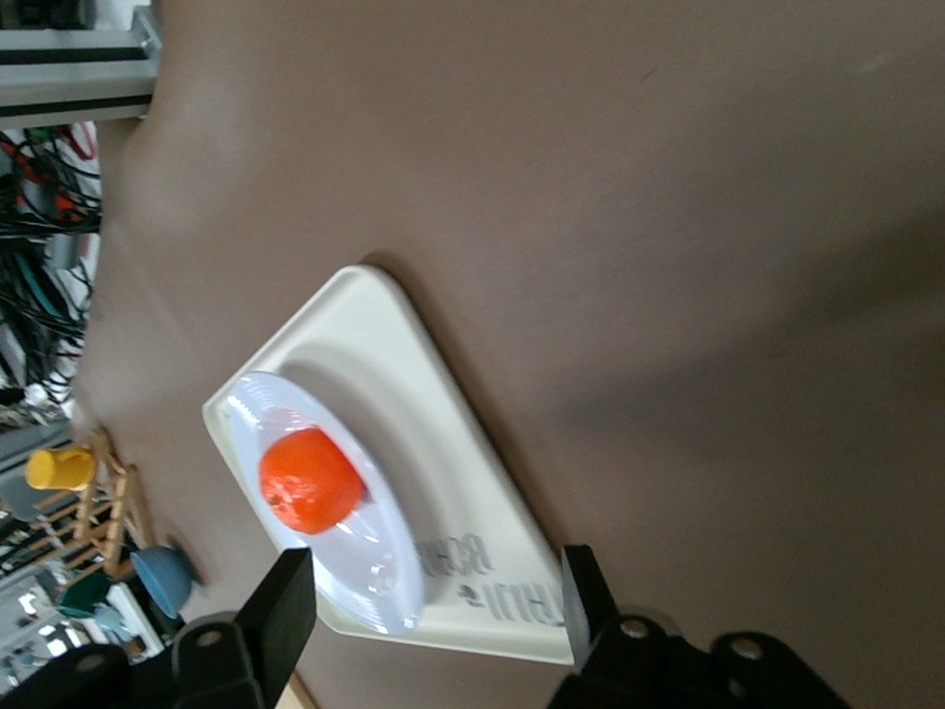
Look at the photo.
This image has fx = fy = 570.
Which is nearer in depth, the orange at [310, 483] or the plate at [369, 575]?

The orange is the nearer one.

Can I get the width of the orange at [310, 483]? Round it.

I'd say 6 cm.

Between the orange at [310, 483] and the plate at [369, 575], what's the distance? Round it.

The distance is about 15 cm.

